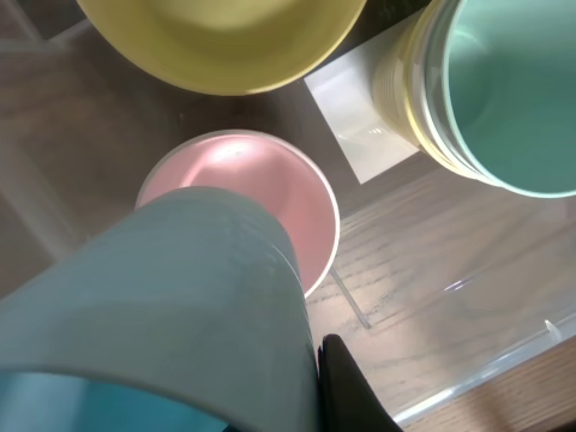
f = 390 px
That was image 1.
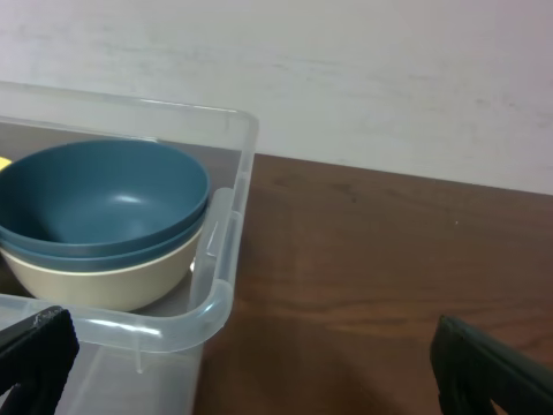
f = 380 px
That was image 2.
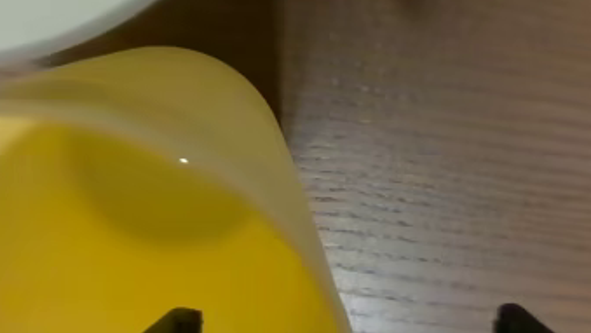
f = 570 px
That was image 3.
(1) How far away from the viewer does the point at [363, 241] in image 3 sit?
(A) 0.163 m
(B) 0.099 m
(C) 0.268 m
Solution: A
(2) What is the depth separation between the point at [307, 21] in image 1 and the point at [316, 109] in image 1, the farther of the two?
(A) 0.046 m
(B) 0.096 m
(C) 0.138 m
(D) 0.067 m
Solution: A
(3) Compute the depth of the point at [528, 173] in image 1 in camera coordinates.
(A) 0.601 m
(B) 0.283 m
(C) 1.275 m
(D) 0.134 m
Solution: D
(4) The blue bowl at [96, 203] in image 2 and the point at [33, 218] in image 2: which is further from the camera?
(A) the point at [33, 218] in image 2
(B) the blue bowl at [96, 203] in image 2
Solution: B
